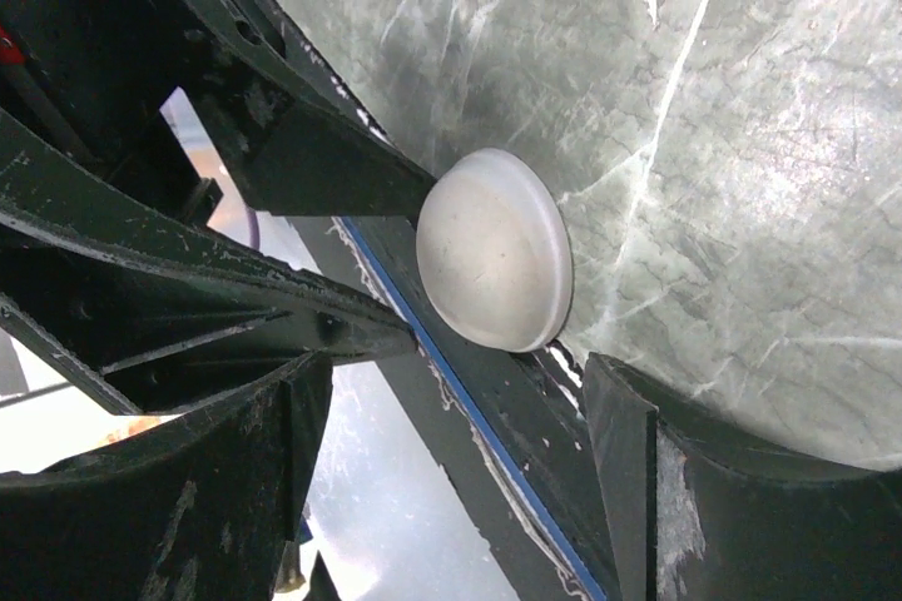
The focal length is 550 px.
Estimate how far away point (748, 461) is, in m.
0.07
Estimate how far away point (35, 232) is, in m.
0.10
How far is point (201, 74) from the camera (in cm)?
16.6
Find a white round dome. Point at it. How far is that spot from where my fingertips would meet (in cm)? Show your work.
Where the fingertips would meet: at (458, 366), depth ≈ 14.9 cm
White round dome: at (494, 243), depth ≈ 15.6 cm
Ahead = object depth − fingertip depth = 15.6 − 14.9 = 0.7 cm
Right of the fingertips ≈ 1.0 cm
Down from the fingertips ≈ -3.4 cm
Straight-line distance = √(ahead² + right² + down²) = √(0.7² + 1.0² + (-3.4)²) = 3.6 cm
